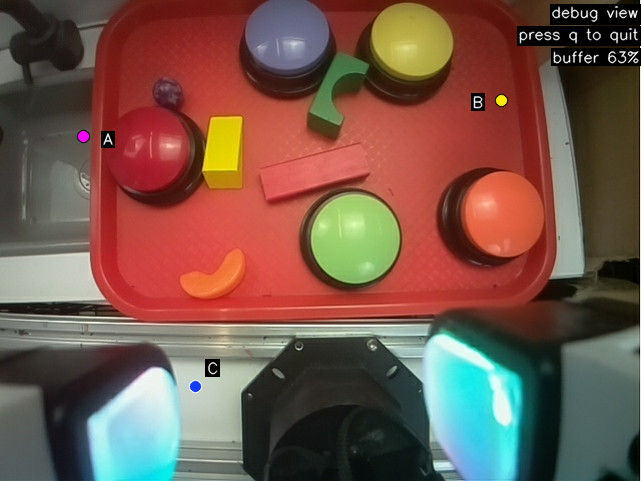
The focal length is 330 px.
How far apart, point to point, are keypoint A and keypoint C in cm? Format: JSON {"estimate_cm": 26.1}
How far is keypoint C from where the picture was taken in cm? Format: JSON {"estimate_cm": 28.9}
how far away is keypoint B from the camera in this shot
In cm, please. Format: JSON {"estimate_cm": 30.9}
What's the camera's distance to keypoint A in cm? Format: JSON {"estimate_cm": 30.8}
